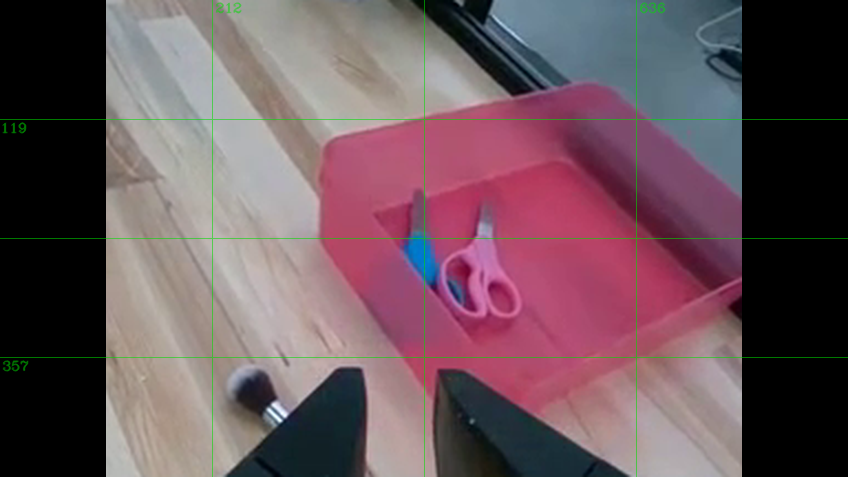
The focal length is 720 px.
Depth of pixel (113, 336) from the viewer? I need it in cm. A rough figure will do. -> Approximately 37 centimeters.
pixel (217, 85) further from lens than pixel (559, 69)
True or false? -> false
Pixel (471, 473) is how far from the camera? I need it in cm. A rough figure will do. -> That's 9 centimeters.
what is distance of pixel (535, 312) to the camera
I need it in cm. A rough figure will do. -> It's roughly 47 centimeters from the lens.
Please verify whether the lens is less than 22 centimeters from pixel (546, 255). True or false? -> false
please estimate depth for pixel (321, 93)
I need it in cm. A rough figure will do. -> Around 58 centimeters.
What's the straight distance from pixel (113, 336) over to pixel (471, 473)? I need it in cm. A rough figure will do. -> Estimated: 33 centimeters.
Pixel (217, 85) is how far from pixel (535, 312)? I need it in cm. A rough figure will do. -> The distance is about 29 centimeters.
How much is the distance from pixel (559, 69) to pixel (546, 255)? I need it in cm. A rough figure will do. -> I'd say 222 centimeters.
